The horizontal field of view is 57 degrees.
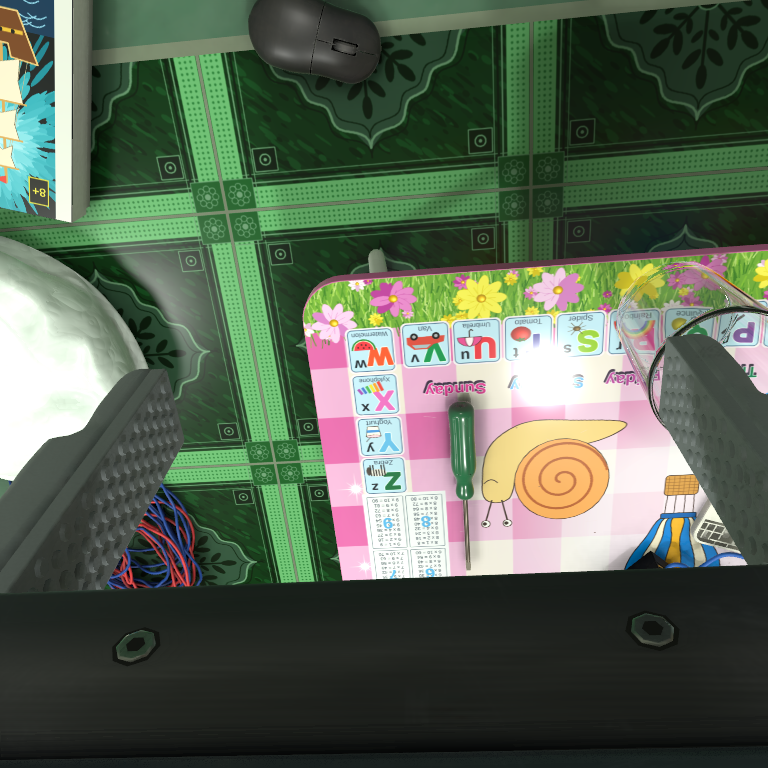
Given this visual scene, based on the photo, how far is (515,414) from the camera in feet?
1.611

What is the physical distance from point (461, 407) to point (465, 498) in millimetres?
73

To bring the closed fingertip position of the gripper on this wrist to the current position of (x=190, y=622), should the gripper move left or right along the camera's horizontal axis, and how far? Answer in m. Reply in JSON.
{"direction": "left", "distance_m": 0.027}

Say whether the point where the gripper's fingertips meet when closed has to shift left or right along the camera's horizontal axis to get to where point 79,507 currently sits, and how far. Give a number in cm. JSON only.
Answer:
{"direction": "left", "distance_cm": 5.8}

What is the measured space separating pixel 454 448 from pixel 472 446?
1.2 centimetres

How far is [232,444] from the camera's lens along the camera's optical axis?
81.2 centimetres

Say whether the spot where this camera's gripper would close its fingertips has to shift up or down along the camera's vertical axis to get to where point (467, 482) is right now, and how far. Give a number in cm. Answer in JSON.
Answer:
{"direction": "down", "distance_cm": 6.8}

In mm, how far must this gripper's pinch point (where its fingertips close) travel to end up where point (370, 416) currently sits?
334

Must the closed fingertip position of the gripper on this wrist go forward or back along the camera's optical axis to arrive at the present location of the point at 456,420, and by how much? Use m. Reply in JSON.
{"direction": "forward", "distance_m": 0.312}

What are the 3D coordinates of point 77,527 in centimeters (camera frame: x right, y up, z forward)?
(-5.1, -2.4, 11.9)

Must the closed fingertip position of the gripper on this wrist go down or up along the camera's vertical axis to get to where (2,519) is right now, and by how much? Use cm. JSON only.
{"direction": "down", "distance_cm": 2.0}

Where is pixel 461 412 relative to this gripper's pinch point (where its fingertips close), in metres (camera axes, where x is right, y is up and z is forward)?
(0.045, -0.017, 0.310)

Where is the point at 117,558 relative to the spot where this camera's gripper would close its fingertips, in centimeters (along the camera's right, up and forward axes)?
(-5.6, -3.1, -3.0)

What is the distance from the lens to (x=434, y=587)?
7.5cm

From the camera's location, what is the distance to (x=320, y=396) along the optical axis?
1.611ft

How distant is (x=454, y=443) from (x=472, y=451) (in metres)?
0.014

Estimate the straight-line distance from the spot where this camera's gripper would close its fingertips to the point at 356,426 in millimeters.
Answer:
339

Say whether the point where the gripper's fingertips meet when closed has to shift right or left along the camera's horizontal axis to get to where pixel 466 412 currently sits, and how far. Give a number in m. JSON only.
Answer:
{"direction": "right", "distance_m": 0.048}

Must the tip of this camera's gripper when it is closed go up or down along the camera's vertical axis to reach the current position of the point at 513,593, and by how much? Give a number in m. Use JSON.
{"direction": "down", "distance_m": 0.020}

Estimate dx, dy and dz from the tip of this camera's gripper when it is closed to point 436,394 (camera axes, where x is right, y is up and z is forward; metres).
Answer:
(0.029, -0.006, 0.323)
